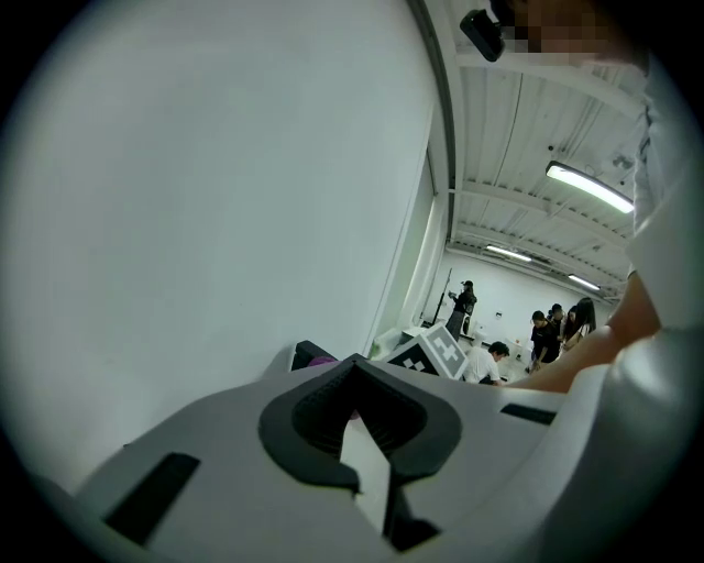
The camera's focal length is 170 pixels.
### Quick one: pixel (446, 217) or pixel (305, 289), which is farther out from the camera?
Pixel (446, 217).

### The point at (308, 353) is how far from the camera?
333 mm.

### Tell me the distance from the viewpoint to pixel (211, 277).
192 mm.

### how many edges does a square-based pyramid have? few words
8 edges

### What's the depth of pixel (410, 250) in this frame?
2113 mm.

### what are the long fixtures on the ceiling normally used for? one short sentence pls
They're used to light up the room.

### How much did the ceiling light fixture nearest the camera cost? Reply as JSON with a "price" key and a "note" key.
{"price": null, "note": "can't tell from the photo"}

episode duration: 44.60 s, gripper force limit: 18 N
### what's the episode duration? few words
44.60 s

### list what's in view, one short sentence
A black and grey gripper, a white wall, a black-and-white marker pattern, several people, and ceiling lights.

